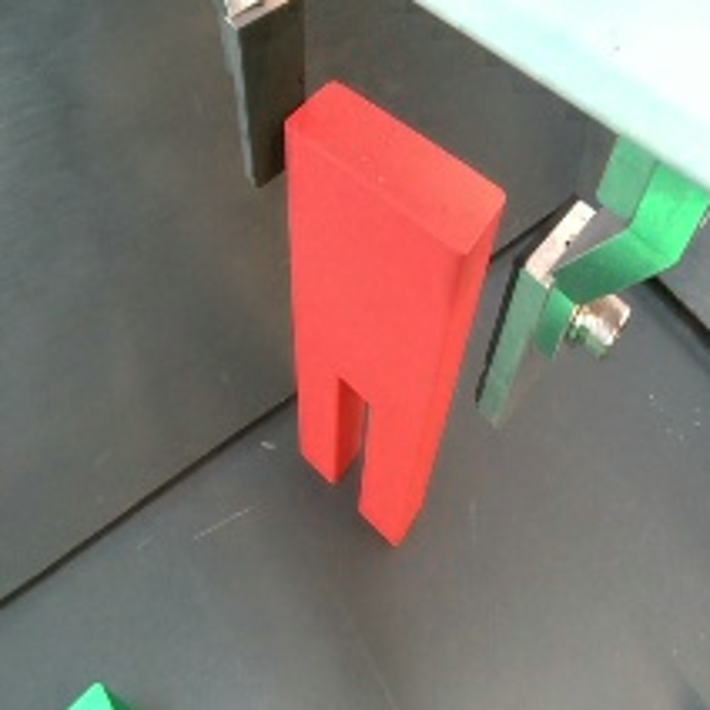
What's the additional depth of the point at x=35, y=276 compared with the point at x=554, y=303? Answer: ~4.6 inches
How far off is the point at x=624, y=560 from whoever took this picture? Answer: ~10.1 inches
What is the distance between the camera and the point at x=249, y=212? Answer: ~10.3 inches
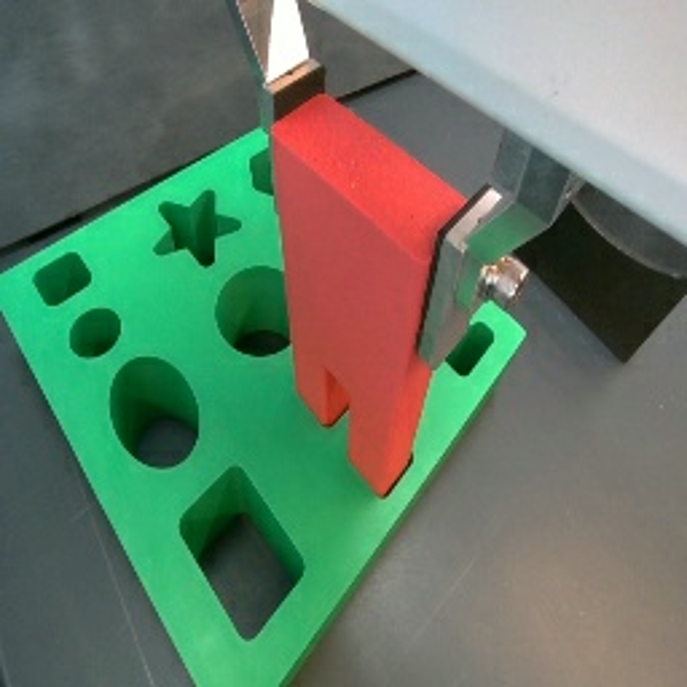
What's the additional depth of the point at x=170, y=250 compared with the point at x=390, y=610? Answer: ~1.9 inches
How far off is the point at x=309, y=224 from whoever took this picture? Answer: ~5.5 inches
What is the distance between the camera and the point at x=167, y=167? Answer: ~14.3 inches
